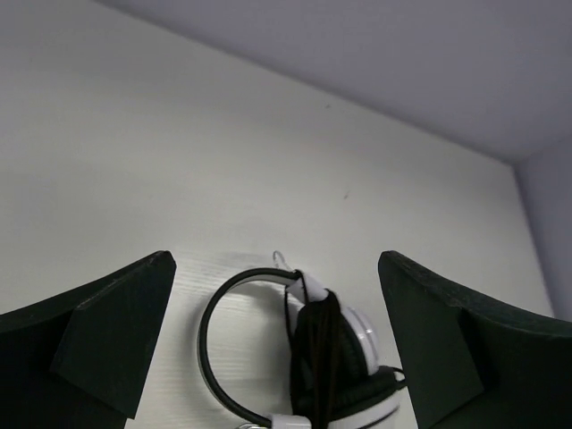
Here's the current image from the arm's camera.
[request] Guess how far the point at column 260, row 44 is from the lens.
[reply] 50.5 centimeters.
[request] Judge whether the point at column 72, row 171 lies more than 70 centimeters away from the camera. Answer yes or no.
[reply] No.
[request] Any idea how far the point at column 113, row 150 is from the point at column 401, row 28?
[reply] 40.9 centimeters.
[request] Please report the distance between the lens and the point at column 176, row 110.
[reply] 44.2 centimeters.
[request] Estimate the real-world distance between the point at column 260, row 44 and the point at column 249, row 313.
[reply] 37.7 centimeters.
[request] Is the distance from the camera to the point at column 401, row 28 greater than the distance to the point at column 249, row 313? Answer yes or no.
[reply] Yes.
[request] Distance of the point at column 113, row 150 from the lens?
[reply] 38.7 centimeters.
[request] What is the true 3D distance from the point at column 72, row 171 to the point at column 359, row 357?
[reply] 34.1 centimeters.
